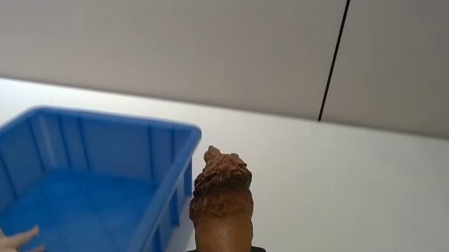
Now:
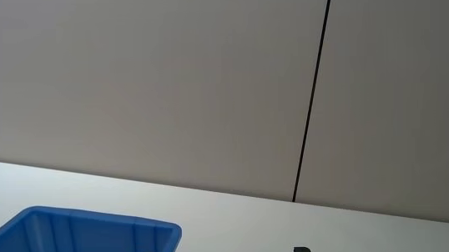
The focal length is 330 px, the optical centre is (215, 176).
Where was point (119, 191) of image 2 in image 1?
[132, 108]
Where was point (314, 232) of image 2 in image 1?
[341, 151]
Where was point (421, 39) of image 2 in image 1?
out of view
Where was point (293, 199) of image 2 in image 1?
[319, 118]
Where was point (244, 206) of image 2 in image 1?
[265, 124]
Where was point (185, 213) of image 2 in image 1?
[202, 129]
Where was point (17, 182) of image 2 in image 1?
[24, 97]
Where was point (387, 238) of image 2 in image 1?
[420, 158]
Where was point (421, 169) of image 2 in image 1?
out of view
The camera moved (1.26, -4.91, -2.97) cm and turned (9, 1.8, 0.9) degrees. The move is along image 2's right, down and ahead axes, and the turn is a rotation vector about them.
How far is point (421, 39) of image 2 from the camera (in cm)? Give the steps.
Same point in image 1: out of view, so can't triangulate
Depth ≈ 43.5 cm
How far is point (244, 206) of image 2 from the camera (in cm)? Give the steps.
Same point in image 1: (265, 124)
Lens distortion: small
Without the rotation = (265, 124) rotated by (-9, -1.8, -0.9) degrees = (253, 176)
Parallax in y = 176 - 206 = -30 px
Pixels from centre = 176 - 176 = 0 px
Depth = (focal length * move down - pixels from centre * move ahead) / parallax = (330 * (-4.91) - 0 * (-2.97)) / (-30) = (-1620.3 - 0) / (-30) = -1620.3 / (-30) = 54.0 cm
